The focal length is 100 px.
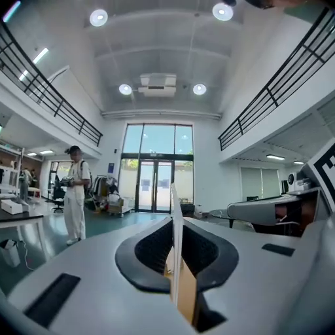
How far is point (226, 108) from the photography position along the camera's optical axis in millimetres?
3492

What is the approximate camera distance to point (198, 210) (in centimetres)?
328.2

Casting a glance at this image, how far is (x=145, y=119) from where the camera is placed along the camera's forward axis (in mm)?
4341

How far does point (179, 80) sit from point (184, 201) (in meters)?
4.980

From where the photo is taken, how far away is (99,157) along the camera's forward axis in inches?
156.17

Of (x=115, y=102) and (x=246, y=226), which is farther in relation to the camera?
(x=115, y=102)

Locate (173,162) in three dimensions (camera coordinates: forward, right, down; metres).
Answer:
(4.188, 0.262, -0.208)

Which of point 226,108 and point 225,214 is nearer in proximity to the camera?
point 225,214

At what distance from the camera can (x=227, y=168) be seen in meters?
3.837

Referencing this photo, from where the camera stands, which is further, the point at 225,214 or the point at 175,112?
the point at 175,112

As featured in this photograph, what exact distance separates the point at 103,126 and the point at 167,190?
14.386 ft

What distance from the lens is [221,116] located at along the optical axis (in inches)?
151.73

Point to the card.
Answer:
(174,196)

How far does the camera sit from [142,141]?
4375 millimetres

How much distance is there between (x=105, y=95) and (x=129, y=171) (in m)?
3.864

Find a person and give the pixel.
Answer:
(74, 194)

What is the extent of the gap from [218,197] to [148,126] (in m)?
4.449

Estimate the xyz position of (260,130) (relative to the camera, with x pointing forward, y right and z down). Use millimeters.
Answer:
(1771, 2240, -920)

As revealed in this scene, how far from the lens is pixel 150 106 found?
13.799 ft
